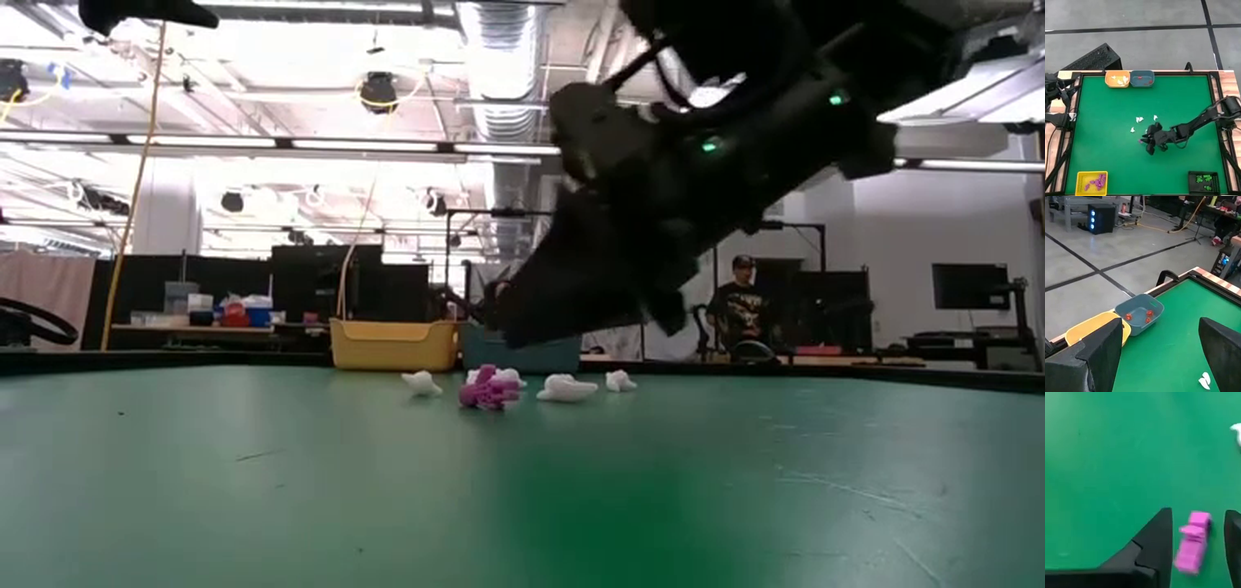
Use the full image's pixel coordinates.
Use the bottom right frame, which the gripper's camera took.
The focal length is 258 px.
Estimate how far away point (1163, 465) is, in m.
0.187
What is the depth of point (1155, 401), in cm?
23.0
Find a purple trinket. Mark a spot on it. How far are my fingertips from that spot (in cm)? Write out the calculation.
Where the fingertips would meet: pixel (1200, 521), depth ≈ 10.9 cm
Purple trinket: pixel (1193, 541), depth ≈ 13.8 cm
Ahead = object depth − fingertip depth = 13.8 − 10.9 = 2.9 cm
Right of the fingertips ≈ -0.1 cm
Down from the fingertips ≈ 1.6 cm
Total distance = √(ahead² + right² + down²) = √(2.9² + (-0.1)² + 1.6²) = 3.3 cm
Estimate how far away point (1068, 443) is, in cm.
23.7
